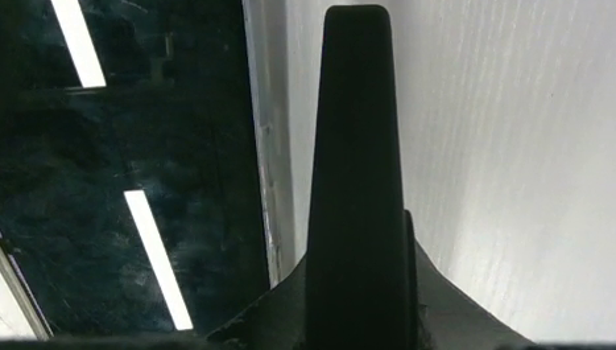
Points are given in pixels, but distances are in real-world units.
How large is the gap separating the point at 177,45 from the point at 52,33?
25mm

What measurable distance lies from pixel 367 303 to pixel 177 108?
0.079m

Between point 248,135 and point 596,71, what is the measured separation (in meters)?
0.094

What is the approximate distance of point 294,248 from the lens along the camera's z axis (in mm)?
176

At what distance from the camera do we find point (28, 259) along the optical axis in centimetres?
16.5

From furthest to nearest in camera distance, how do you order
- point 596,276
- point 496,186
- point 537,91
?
point 596,276
point 496,186
point 537,91

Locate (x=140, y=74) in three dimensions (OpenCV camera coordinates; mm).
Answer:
(-37, -22, 131)

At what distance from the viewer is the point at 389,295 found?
2.98 inches

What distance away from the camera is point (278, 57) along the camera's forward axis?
0.137 meters

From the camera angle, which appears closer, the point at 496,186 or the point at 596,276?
the point at 496,186

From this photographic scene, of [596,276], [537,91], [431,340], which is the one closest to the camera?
[431,340]

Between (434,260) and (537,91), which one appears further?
(434,260)

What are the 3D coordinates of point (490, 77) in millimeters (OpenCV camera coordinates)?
(48, -26, 146)

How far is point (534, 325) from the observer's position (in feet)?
0.718

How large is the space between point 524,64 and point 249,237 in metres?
0.089

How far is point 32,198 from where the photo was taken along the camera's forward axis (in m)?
0.151

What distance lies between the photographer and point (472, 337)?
0.076 meters

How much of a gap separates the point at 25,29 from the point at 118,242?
63mm

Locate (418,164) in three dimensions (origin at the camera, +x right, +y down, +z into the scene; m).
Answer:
(0.032, -0.003, 0.163)

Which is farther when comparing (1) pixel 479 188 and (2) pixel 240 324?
(1) pixel 479 188

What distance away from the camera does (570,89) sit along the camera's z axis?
150 mm

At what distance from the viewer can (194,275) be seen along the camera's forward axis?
173 mm
